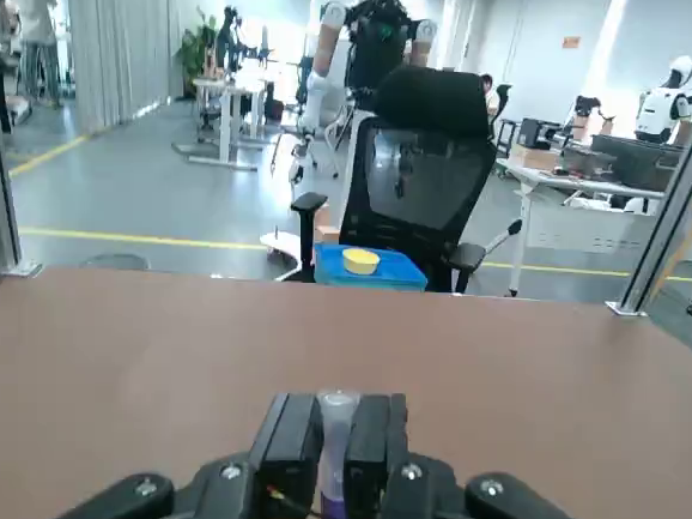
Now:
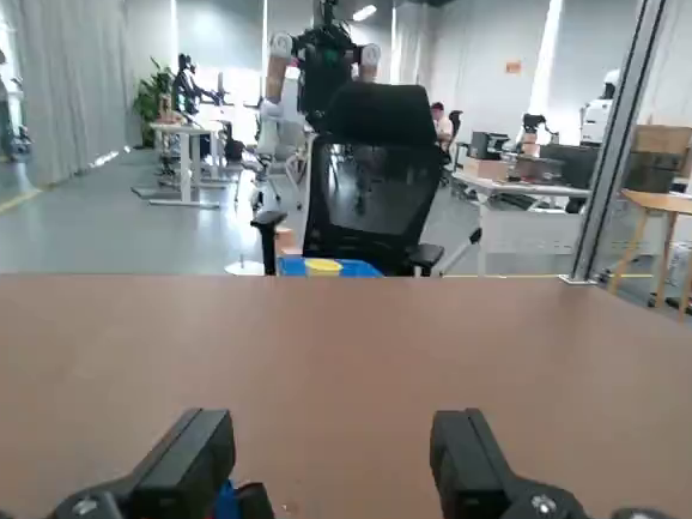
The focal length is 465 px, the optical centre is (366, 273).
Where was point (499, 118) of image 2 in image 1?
[550, 95]
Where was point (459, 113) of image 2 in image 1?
[508, 87]
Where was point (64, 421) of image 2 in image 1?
[115, 451]
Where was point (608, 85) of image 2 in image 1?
[675, 73]
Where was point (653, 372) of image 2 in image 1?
out of view
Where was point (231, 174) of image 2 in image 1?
[270, 135]
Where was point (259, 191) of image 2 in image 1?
[299, 165]
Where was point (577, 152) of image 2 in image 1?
[632, 147]
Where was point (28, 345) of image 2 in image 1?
[80, 355]
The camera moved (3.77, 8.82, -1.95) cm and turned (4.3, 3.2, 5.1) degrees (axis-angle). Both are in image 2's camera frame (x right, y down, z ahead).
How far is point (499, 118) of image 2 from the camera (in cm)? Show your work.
In image 1: (550, 95)
Lens distortion: small
Without the rotation = (550, 95) rotated by (-4.3, -3.2, -5.1) degrees = (502, 123)
Shift in y = 123 − 118 = 5 px, too small to triangulate
Estimated depth ≈ 599.4 cm
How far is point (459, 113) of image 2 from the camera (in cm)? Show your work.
In image 1: (508, 87)
Lens distortion: small
Without the rotation = (508, 87) rotated by (-4.3, -3.2, -5.1) degrees = (462, 118)
Shift in y = 118 − 113 = 5 px, too small to triangulate
Estimated depth ≈ 592.7 cm
